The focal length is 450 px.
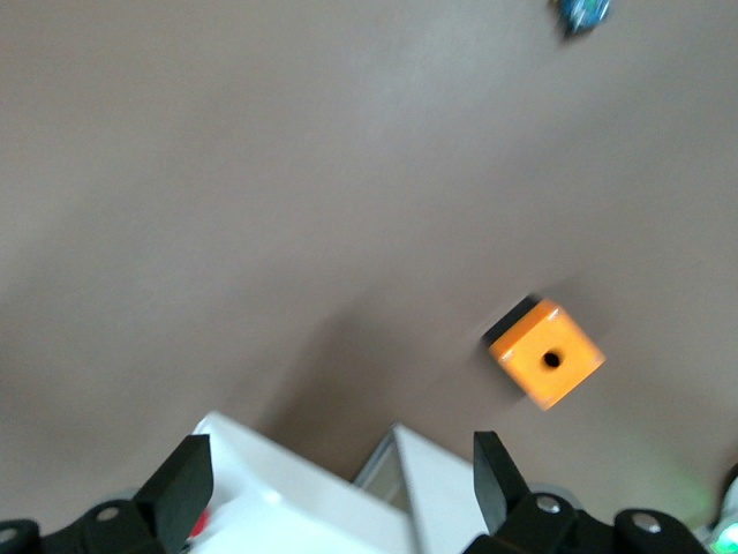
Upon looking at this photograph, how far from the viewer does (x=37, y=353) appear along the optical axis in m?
0.47

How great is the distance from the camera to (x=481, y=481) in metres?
0.14

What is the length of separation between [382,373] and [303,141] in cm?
25.9

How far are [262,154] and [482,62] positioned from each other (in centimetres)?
23.3

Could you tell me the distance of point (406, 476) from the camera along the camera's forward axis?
0.41 metres

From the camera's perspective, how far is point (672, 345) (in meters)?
0.51

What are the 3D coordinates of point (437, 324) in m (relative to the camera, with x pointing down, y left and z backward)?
(0.050, -0.072, -0.487)

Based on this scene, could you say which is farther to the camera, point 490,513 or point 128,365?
point 128,365

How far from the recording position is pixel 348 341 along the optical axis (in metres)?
0.49

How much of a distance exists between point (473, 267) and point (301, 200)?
0.19 m

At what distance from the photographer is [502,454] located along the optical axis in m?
0.13

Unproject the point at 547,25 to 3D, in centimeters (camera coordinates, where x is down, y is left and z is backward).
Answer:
(-24.4, -16.9, -42.6)

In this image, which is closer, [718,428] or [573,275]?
[573,275]

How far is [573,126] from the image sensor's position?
448 millimetres

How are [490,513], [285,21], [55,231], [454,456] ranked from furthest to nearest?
[454,456] → [55,231] → [285,21] → [490,513]

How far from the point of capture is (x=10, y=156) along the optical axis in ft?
1.41

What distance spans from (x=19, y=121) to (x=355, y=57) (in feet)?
1.08

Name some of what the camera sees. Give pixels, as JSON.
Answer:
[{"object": "red cap", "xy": [198, 523]}]
